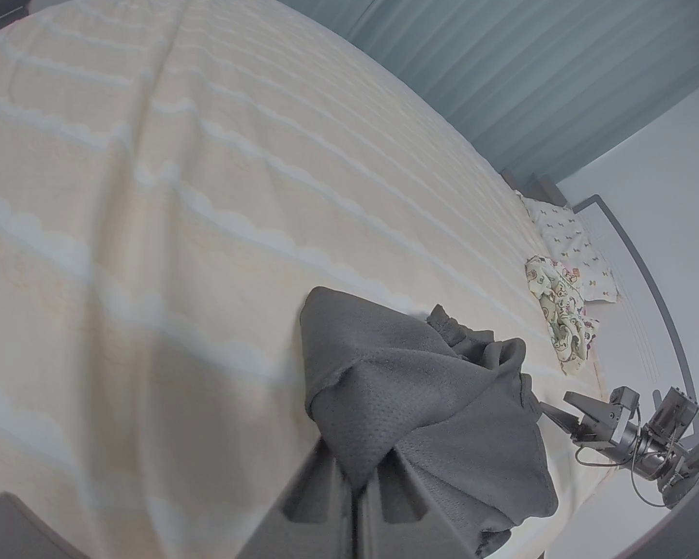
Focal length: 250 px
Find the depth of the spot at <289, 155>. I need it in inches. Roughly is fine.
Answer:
8 in
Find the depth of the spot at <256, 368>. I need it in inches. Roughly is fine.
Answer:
5 in
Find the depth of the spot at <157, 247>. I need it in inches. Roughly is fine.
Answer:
4 in
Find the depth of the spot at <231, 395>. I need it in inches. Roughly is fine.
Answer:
4 in
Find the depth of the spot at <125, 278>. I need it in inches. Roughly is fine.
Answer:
4 in
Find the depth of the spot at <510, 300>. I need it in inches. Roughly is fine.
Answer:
15 in
